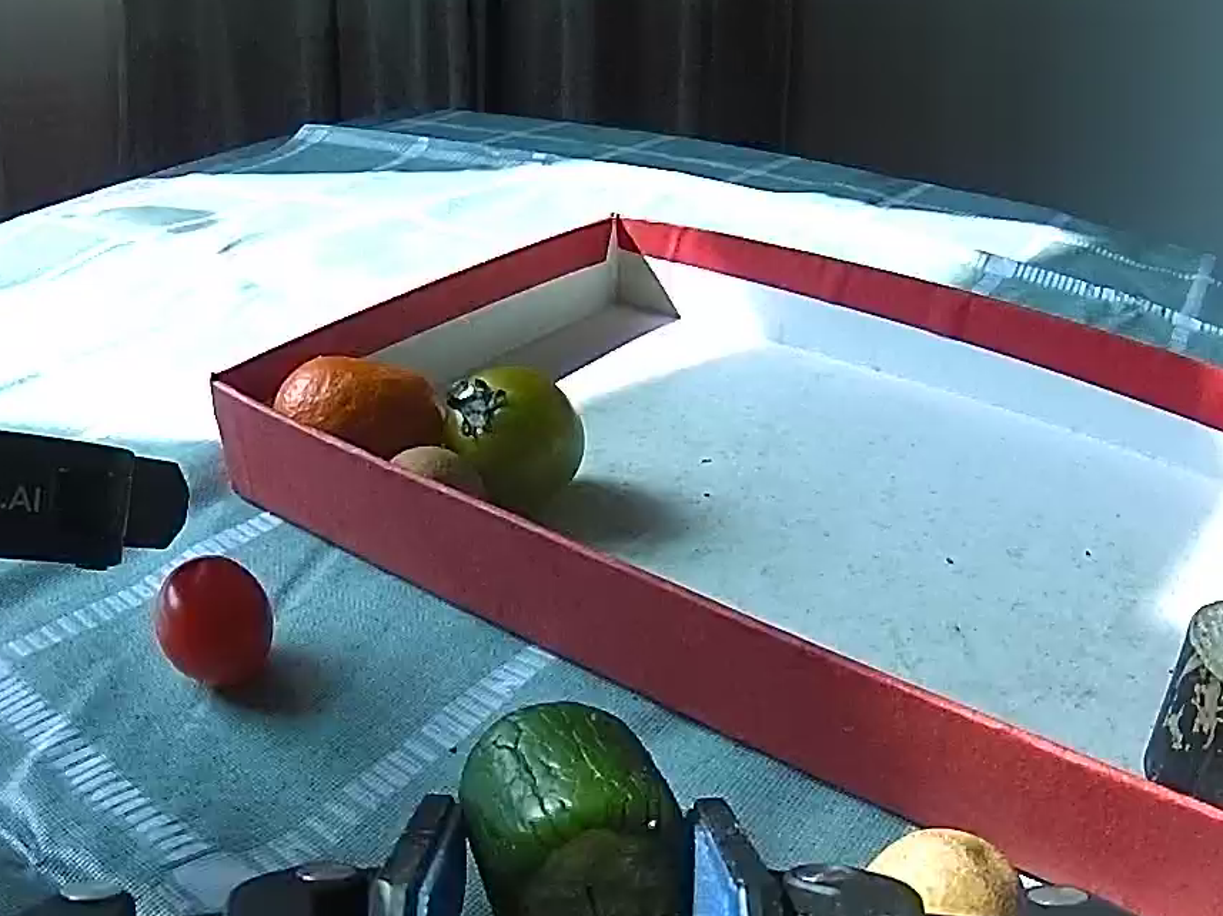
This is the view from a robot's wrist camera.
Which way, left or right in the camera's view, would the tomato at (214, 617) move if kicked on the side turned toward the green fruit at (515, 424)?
left
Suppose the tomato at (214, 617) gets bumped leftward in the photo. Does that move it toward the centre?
no
